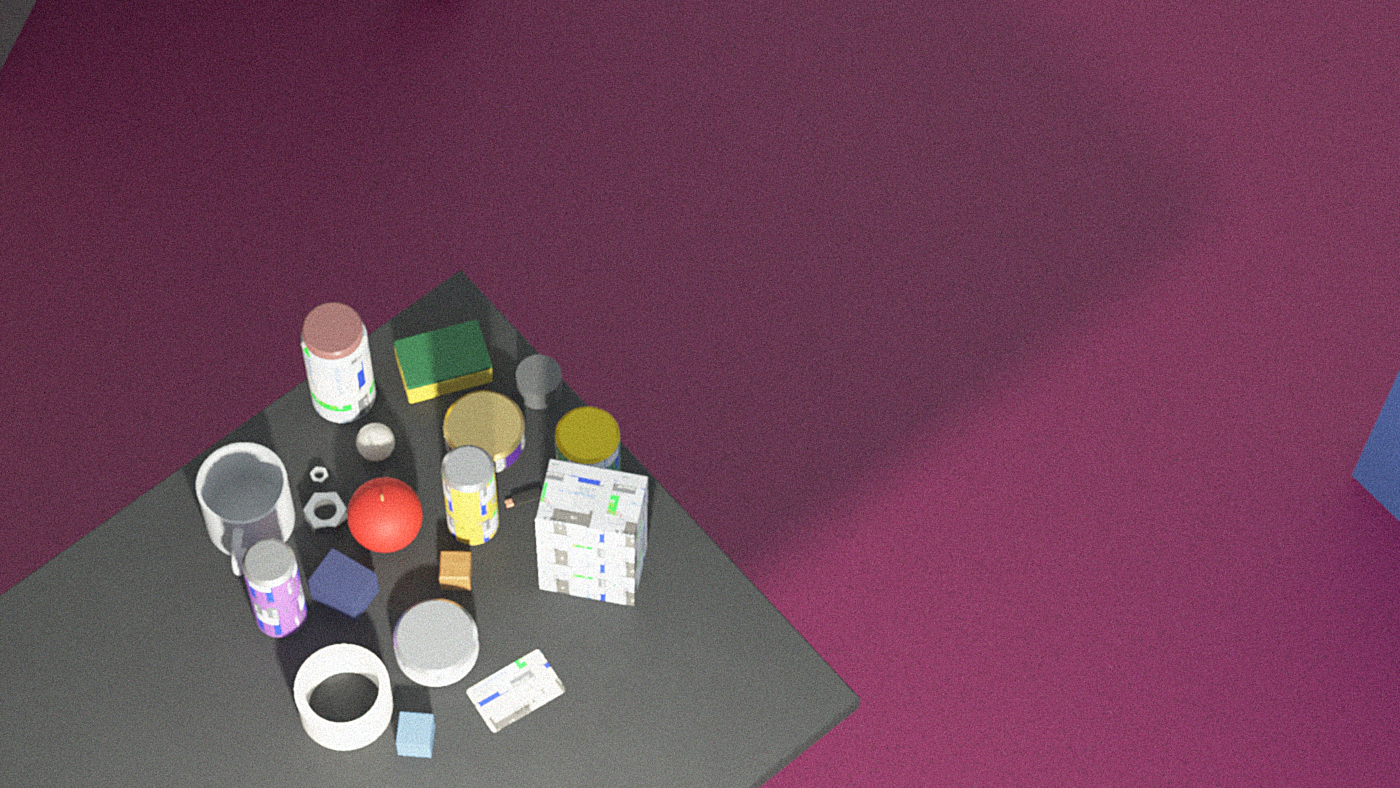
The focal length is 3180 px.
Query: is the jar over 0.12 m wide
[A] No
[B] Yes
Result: A
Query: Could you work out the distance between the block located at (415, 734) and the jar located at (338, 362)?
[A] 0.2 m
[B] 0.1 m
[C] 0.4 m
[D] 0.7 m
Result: C
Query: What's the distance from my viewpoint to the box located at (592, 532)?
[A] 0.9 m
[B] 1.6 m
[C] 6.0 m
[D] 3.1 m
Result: D
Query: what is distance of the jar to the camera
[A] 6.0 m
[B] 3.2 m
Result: B
